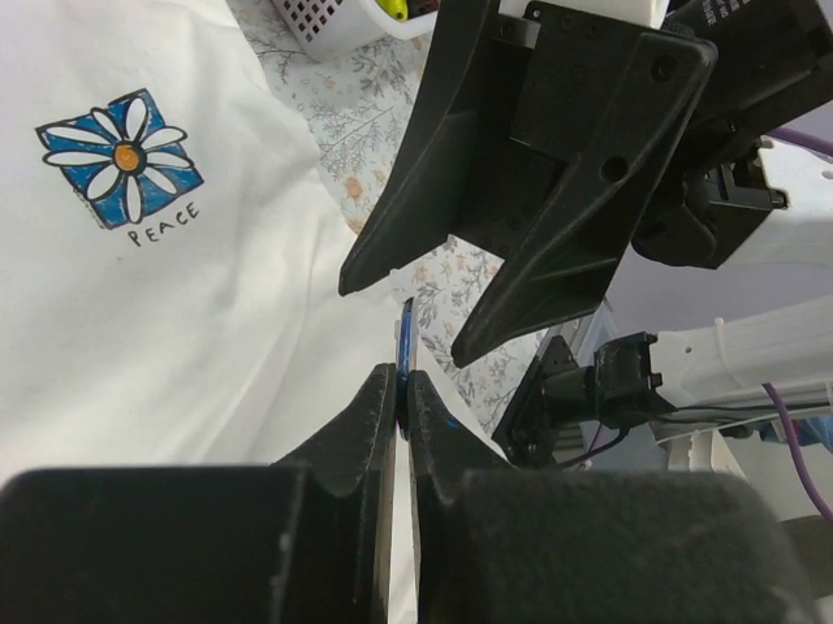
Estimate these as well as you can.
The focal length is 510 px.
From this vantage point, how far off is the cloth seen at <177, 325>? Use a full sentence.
In camera coordinates, the cloth seen at <177, 325> has a depth of 31.4 cm.
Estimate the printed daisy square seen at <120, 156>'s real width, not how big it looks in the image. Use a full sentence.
The width across the printed daisy square seen at <120, 156> works out to 7.7 cm.
